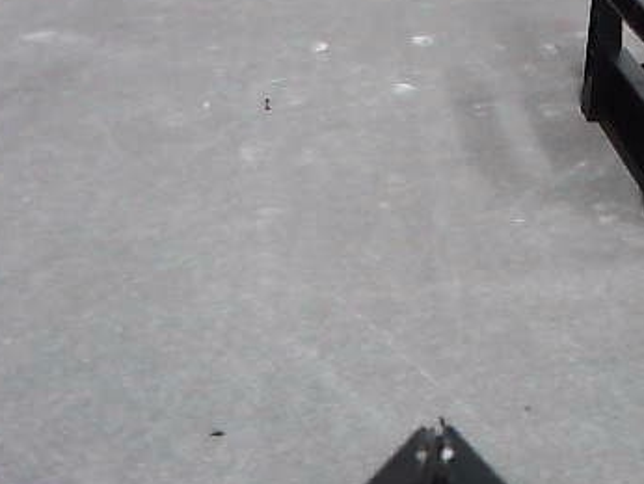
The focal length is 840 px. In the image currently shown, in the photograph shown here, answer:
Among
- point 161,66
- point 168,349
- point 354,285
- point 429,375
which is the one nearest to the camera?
point 429,375

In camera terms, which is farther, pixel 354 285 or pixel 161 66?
pixel 161 66

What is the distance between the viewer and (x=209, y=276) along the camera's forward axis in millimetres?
346

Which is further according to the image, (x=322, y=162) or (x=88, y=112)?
(x=88, y=112)

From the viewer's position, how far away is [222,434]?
273 mm

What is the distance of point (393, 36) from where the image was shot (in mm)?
547

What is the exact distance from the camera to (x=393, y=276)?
33.3 cm

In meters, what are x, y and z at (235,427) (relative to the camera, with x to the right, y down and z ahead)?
(-0.028, 0.060, 0.275)

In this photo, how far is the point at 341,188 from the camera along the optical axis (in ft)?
1.288

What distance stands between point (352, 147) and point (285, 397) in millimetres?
175

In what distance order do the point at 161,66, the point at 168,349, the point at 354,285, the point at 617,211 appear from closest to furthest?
the point at 168,349 < the point at 354,285 < the point at 617,211 < the point at 161,66

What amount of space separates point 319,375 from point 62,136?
0.236 meters

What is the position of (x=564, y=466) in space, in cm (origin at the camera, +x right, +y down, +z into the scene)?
(7.3, 6.8, 24.5)

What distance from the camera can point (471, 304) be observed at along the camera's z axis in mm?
314

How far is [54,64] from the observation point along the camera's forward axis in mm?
545

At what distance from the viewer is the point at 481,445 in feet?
0.838

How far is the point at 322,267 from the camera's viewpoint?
343mm

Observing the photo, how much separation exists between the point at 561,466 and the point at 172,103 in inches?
12.59

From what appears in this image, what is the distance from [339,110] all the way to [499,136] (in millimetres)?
90

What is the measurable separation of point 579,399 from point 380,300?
88 millimetres

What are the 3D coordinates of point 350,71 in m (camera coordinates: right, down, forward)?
(0.017, -0.100, 0.503)

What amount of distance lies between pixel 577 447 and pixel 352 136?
0.227m

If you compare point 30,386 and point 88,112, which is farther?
point 88,112
